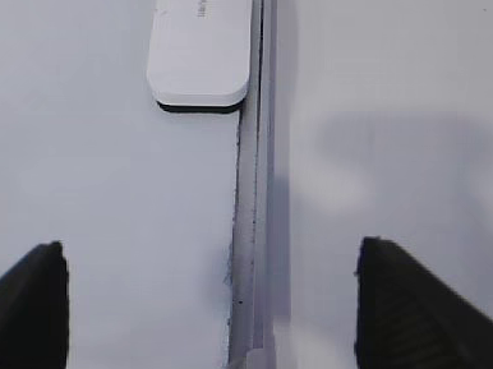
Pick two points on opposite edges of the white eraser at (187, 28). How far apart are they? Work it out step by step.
Real span: about 6.1 cm
Opposite edges: (153, 27), (250, 31)
Span in the image = sqrt((250 - 153)^2 + (31 - 27)^2) = 97 px
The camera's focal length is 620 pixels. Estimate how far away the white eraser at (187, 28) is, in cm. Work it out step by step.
Depth = focal length * real span / span in the image = 620 * 6.1 / 97 = 39.0 cm
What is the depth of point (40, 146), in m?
0.374
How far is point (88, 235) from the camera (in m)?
0.337
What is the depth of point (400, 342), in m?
0.097
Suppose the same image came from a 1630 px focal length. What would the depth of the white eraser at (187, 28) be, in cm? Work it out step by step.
Depth = focal length * real span / span in the image = 1630 * 6.1 / 97 = 102.5 cm
